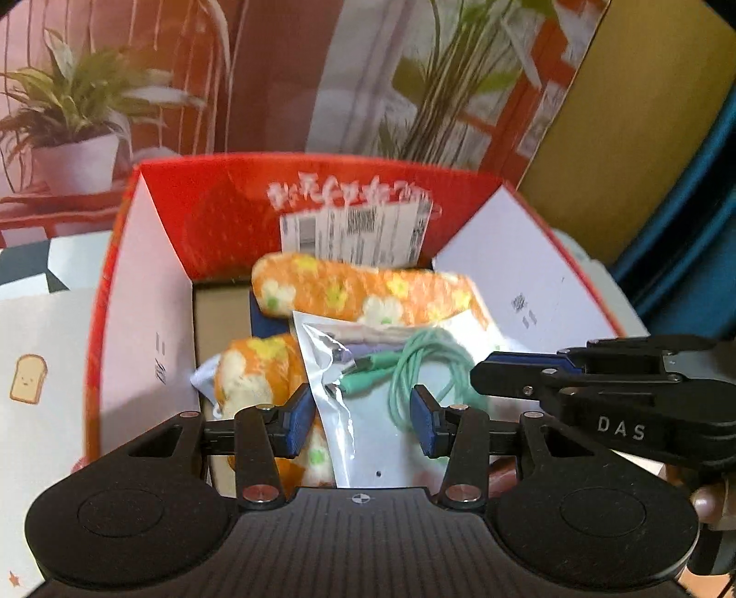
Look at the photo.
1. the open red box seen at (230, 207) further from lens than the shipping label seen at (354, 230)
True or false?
false
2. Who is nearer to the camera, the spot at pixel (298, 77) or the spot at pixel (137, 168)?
the spot at pixel (137, 168)
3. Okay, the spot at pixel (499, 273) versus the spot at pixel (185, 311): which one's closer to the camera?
the spot at pixel (185, 311)
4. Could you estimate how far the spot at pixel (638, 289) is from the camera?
21.7 inches
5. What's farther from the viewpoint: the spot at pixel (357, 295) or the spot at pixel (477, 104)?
the spot at pixel (477, 104)
